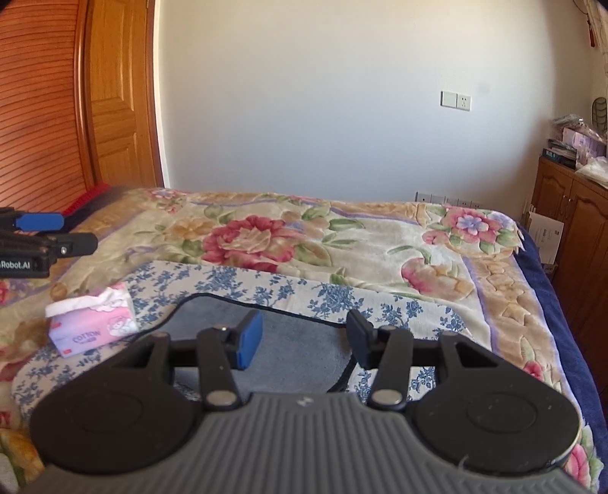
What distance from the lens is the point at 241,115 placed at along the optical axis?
5.095 ft

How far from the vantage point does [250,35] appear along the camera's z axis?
50.49 inches

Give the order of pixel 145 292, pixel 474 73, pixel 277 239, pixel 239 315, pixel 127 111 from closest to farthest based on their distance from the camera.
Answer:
pixel 239 315 → pixel 145 292 → pixel 277 239 → pixel 474 73 → pixel 127 111

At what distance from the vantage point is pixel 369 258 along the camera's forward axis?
2.036 feet

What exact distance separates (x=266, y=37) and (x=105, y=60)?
1.00 metres

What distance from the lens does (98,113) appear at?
1.17 meters

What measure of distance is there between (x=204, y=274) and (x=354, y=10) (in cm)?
151.2

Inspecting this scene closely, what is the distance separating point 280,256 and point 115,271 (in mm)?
413

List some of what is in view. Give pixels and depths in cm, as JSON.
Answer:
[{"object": "blue-and-white flowered cloth", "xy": [274, 288], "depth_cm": 50.3}, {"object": "pink tissue pack", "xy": [93, 323], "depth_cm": 32.2}, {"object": "grey towel", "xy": [300, 341], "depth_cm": 37.8}, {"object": "wooden door", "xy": [114, 95], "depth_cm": 124.1}]

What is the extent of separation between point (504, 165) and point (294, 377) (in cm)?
161.0

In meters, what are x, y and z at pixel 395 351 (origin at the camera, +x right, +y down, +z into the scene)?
(0.027, 0.031, 0.077)

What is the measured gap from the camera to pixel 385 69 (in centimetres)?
122.4

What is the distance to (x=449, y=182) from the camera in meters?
1.42

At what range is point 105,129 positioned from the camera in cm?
124.8

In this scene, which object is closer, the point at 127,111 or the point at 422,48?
the point at 422,48

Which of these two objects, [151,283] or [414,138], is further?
[414,138]

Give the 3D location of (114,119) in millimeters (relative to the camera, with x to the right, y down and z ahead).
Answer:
(-1173, -795, 1299)

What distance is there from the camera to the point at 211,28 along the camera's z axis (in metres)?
1.29
